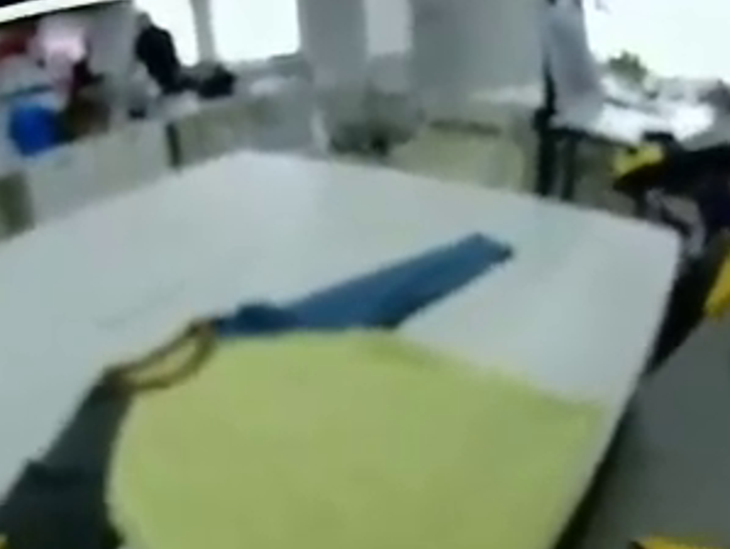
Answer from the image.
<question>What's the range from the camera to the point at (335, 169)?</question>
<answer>~122.9 centimetres</answer>
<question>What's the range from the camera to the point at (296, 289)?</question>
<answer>~68.3 centimetres</answer>
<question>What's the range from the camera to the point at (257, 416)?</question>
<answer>~45.4 centimetres</answer>
